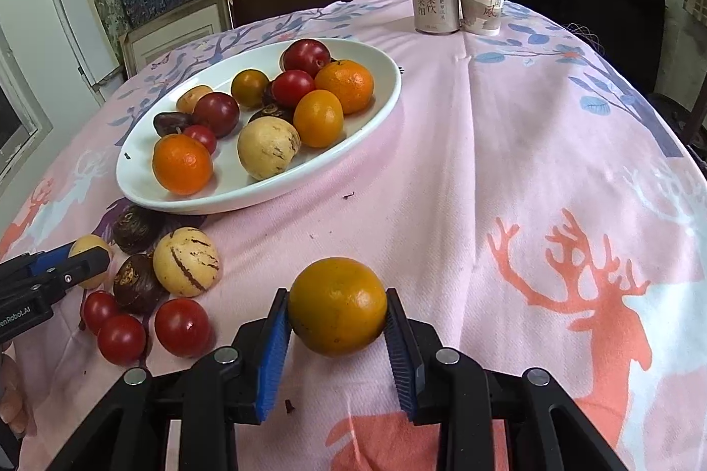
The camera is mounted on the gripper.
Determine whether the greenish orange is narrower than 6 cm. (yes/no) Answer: yes
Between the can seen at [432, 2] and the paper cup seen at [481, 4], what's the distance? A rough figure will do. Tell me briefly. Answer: Roughly 7 cm.
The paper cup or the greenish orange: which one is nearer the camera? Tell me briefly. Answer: The greenish orange is the nearer one.
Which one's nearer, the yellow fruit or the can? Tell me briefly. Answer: Going with the yellow fruit.
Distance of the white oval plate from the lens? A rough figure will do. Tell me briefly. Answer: I'd estimate 17 cm.
